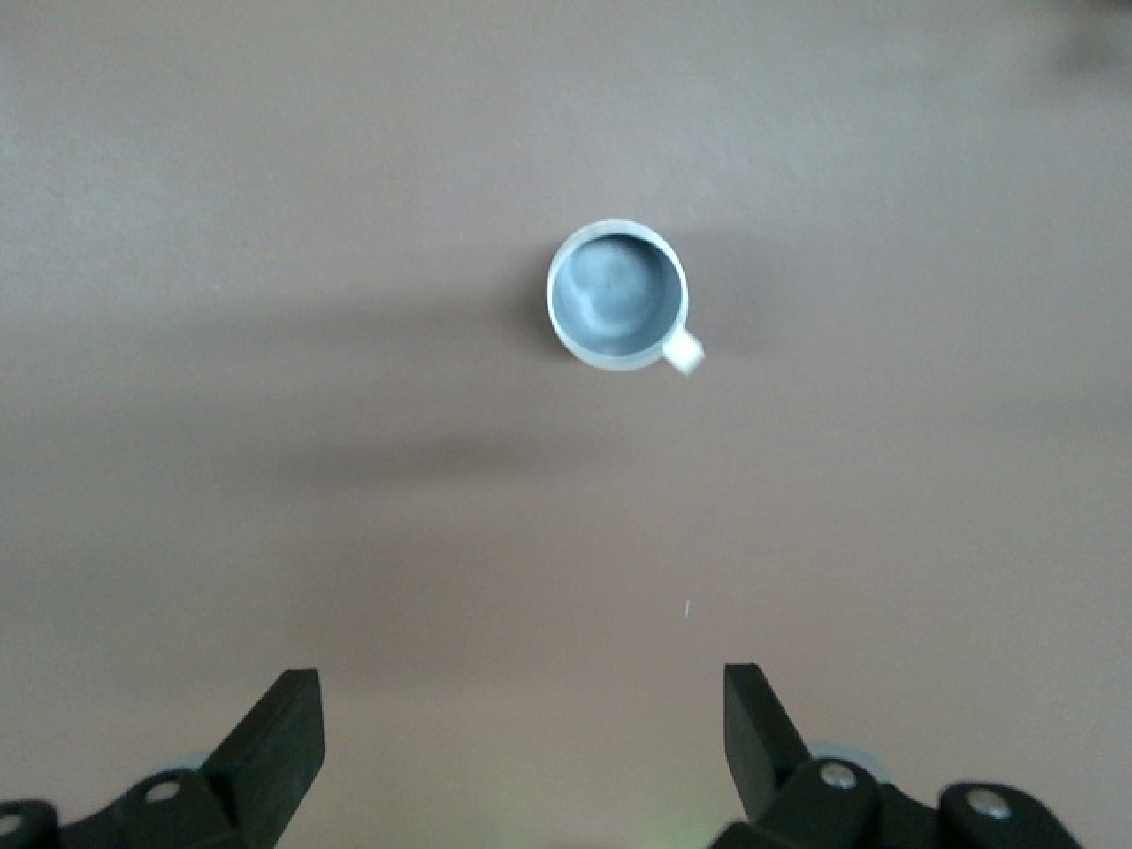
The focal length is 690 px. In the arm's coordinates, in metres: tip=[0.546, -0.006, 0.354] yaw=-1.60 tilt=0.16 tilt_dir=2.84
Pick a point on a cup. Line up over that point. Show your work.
Cup: at (614, 278)
Going straight down, the gripper lands at: (570, 380)
Offset right in the image: about 0.032 m
Offset up in the image: about 0.073 m
Image right, in the arm's axes = (cos(yaw), sin(yaw)) = (cos(-1.60), sin(-1.60)) = (-0.029, -1.000)
Image up, in the arm's axes = (-sin(yaw), cos(yaw)) = (1.000, -0.029)
Move = offset right * image right + offset up * image up = 0.032 * (-0.029, -1.000) + 0.073 * (1.000, -0.029) = (0.072, -0.034) m
Goal = tip + move = (0.546, -0.006) + (0.072, -0.034) = (0.618, -0.040) m
Length of the move = sqrt(0.072^2 + (-0.034)^2) = 0.080 m
Lined up already (within 0.02 m)? 0.080 >= 0.02, so no
